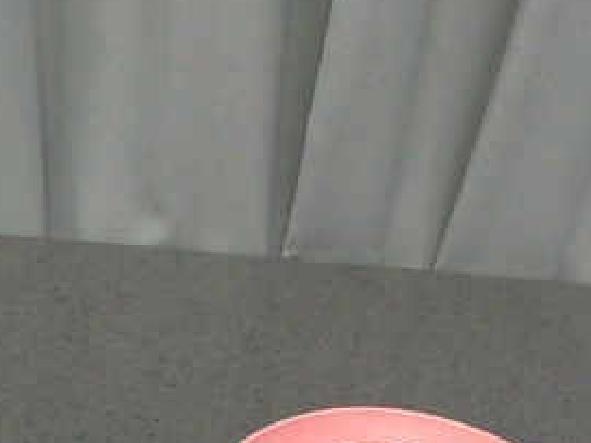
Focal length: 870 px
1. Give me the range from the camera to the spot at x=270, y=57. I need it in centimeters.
around 66 cm
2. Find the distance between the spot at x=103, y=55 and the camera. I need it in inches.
around 26 in
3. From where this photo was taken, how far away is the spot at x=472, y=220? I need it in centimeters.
around 72 cm
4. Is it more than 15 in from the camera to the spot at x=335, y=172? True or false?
true
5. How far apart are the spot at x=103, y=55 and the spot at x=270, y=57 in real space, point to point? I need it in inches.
around 5 in
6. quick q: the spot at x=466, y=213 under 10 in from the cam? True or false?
false
